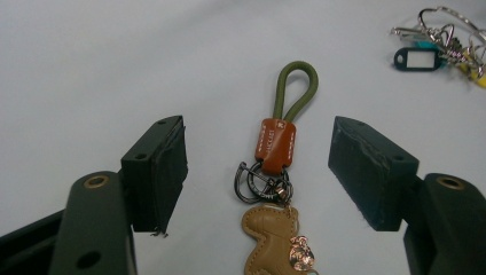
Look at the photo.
### Give me the width of the brown leather tag located at (274, 151), please.
A. 1 in B. 2 in C. 3 in
A. 1 in

### what depth is the brown leather tag located at (274, 151) at
A. 7 in B. 13 in C. 50 in D. 26 in
A. 7 in

